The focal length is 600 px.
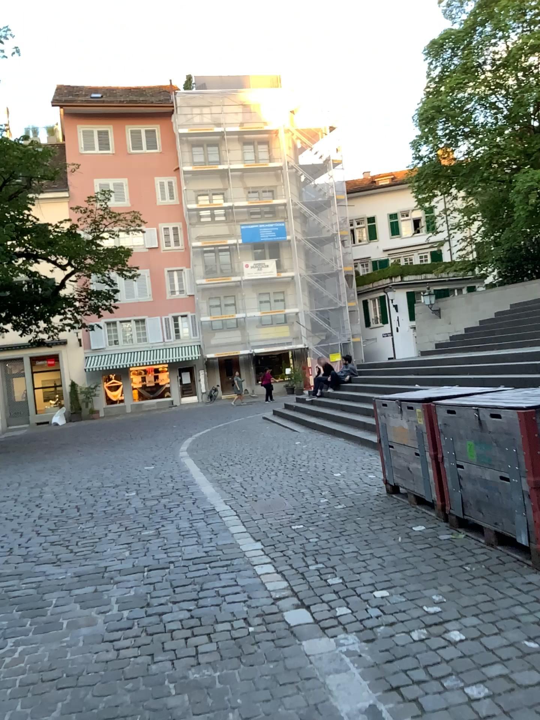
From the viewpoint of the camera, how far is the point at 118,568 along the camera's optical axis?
4.24 m

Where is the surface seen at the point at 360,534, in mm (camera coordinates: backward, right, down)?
(-4500, 683, 1365)

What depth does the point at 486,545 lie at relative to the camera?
12.8 feet

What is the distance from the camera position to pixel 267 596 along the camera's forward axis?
354 cm

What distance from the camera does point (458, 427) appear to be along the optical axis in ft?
14.0

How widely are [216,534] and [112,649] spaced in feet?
6.01

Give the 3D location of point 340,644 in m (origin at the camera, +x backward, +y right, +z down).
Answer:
(-2.89, 0.34, 1.40)

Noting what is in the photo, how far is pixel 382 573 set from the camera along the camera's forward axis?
3.69m

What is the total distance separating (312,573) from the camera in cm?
382

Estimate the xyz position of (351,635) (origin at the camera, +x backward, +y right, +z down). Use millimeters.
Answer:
(-2955, 407, 1394)

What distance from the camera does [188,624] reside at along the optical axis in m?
3.25

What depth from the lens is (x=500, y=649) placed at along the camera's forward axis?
266 centimetres

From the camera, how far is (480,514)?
408 centimetres

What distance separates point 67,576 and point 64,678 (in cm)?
145
